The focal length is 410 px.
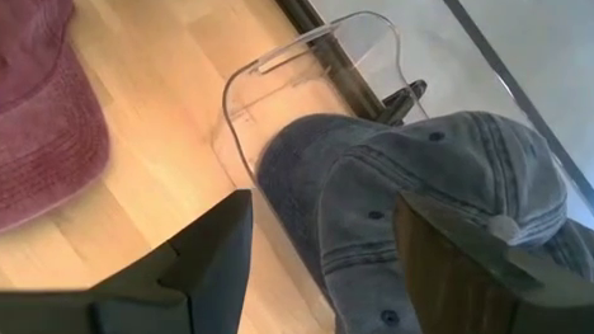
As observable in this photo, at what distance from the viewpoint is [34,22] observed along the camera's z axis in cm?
28.2

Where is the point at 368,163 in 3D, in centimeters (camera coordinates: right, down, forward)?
(4.7, -0.3, 27.6)

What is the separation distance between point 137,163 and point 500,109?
1.62m

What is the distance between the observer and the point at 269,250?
37.7 cm

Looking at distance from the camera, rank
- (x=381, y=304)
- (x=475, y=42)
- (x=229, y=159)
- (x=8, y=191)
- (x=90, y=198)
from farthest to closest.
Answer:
(x=475, y=42)
(x=229, y=159)
(x=90, y=198)
(x=8, y=191)
(x=381, y=304)

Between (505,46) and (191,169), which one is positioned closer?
(191,169)

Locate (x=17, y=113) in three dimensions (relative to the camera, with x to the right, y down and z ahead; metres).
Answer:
(-0.192, -0.036, 0.275)

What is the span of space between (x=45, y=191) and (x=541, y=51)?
2007 millimetres

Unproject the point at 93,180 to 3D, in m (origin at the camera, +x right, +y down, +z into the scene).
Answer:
(-0.166, 0.011, 0.331)

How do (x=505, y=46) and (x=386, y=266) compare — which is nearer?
(x=386, y=266)

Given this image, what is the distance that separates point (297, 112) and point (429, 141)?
0.560 feet

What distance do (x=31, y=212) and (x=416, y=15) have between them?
157.4 centimetres

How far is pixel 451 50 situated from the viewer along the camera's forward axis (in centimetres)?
161.1

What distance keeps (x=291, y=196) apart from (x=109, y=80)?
0.19 metres

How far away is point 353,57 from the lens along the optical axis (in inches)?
16.62

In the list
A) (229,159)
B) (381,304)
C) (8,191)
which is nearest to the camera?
(381,304)

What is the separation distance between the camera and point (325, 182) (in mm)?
293

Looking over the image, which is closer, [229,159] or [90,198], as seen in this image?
[90,198]

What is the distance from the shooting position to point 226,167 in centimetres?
37.3

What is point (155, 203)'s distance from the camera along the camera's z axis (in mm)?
347

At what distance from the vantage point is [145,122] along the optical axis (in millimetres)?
355

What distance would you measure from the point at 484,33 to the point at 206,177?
5.431ft

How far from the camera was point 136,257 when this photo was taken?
1.096ft
